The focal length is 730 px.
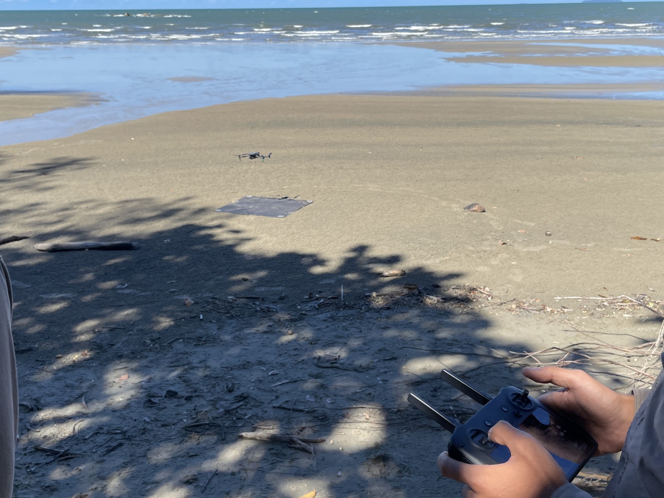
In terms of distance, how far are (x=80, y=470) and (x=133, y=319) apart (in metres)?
1.75

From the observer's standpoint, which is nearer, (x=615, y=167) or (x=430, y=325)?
(x=430, y=325)

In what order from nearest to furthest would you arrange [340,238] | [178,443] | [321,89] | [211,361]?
[178,443], [211,361], [340,238], [321,89]

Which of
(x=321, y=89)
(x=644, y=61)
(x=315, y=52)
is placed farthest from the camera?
(x=315, y=52)

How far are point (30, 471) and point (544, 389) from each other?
2.71 metres

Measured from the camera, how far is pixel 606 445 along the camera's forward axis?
1854 mm

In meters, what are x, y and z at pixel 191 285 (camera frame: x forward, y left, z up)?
(5.63, 1.09, -0.28)

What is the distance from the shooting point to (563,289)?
5568 millimetres

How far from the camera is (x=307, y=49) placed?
35669 mm

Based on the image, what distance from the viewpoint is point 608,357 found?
4462 mm

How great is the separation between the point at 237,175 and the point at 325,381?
574cm

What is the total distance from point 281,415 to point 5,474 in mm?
2525

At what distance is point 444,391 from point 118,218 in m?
4.57

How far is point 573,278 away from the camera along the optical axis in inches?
229

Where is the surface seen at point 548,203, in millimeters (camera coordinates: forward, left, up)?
(8002, -2344, 496)

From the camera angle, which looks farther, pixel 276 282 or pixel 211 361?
pixel 276 282

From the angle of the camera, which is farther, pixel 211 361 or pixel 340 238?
pixel 340 238

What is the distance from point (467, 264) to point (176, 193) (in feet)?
12.7

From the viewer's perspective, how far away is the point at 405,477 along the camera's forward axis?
131 inches

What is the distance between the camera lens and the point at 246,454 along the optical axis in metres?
3.48

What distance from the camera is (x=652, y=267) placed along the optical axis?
237 inches

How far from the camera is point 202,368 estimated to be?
4.29 m

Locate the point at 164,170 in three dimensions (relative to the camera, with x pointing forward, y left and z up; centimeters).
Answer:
(982, 227, 107)
